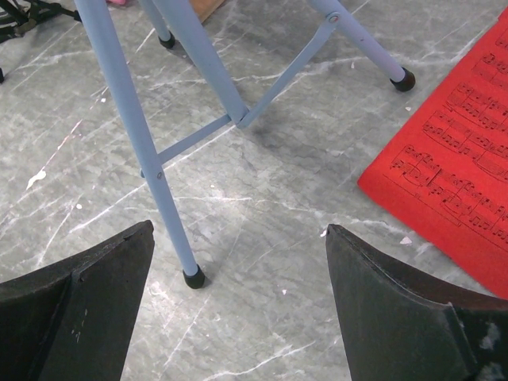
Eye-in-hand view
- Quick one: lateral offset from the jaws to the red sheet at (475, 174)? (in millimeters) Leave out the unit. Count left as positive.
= -213
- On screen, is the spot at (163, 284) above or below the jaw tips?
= below
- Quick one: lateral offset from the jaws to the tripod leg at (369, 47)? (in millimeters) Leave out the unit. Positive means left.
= -106
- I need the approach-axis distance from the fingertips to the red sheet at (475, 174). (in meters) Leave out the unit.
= 0.134
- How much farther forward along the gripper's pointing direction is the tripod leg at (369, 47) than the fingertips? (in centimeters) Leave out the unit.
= 19.8
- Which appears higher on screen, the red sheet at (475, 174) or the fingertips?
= the red sheet at (475, 174)
